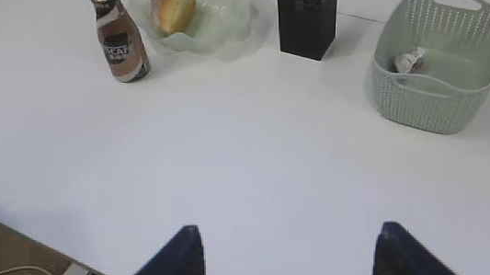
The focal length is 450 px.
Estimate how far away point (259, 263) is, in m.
0.485
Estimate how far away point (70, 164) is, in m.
0.593
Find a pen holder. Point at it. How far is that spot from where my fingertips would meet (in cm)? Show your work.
Where the fingertips would meet: pixel (286, 236), depth ≈ 12.1 cm
Pen holder: pixel (305, 16), depth ≈ 67.2 cm
Ahead = object depth − fingertip depth = 67.2 − 12.1 = 55.1 cm
Right of the fingertips ≈ 2.4 cm
Down from the fingertips ≈ -21.2 cm
Distance = √(ahead² + right² + down²) = √(55.1² + 2.4² + (-21.2)²) = 59.1 cm
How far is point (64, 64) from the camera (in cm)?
73.7
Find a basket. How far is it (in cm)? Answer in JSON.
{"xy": [438, 98], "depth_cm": 54.6}
